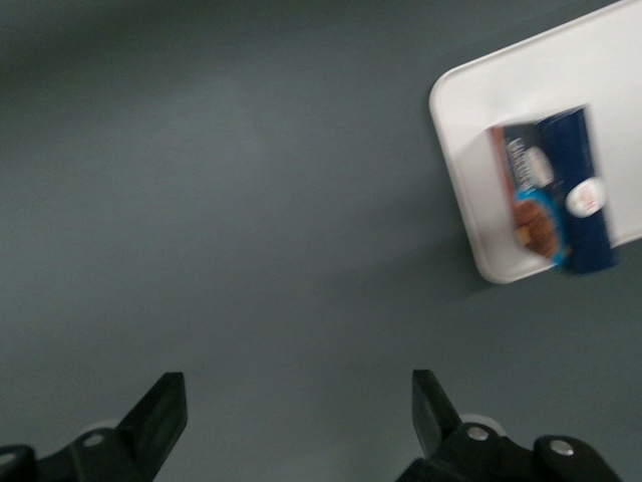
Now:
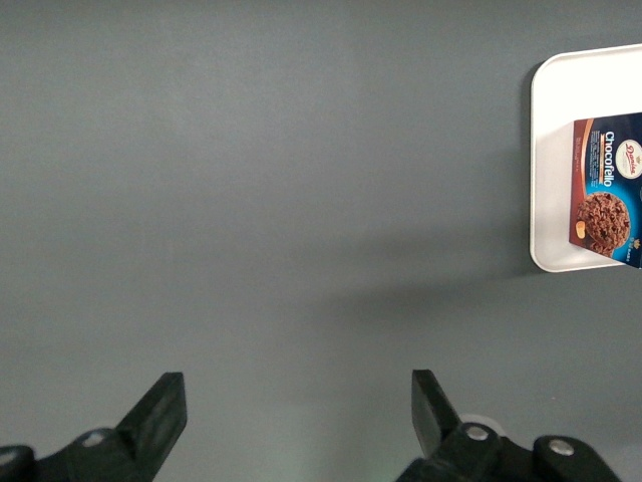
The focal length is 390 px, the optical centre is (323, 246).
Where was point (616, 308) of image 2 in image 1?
out of view
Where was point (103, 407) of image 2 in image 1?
hidden
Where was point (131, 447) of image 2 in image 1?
on the gripper
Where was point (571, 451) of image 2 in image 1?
on the gripper
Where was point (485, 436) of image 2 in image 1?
on the gripper
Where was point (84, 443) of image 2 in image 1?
on the gripper
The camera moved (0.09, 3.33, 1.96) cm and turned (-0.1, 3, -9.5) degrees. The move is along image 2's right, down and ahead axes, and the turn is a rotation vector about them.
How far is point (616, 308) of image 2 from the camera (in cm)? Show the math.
Same point in image 1: out of view, so can't triangulate
Depth: about 54.5 cm
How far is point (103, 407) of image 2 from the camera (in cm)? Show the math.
Same point in image 1: hidden, so can't triangulate
Depth: about 58.3 cm
